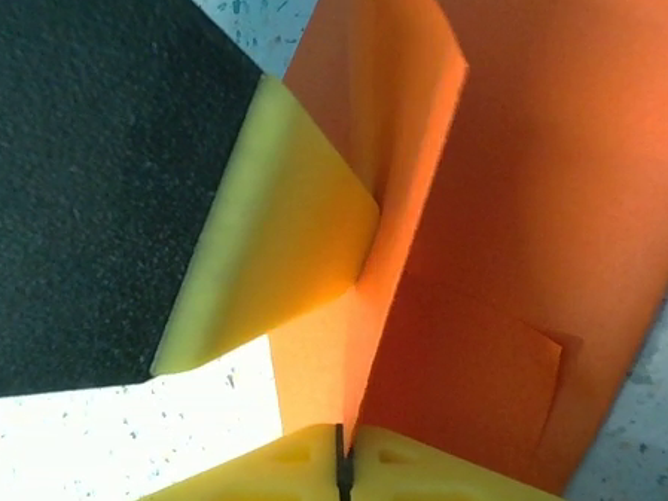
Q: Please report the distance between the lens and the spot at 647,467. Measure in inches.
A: It's about 3.3 in away.
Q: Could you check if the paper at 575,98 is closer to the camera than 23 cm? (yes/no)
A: yes
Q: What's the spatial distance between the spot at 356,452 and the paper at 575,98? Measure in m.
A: roughly 0.066 m
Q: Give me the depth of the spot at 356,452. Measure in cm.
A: I'd say 7.9 cm.
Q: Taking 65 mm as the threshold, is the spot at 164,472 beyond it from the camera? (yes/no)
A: yes
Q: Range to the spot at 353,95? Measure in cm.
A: I'd say 12.2 cm.
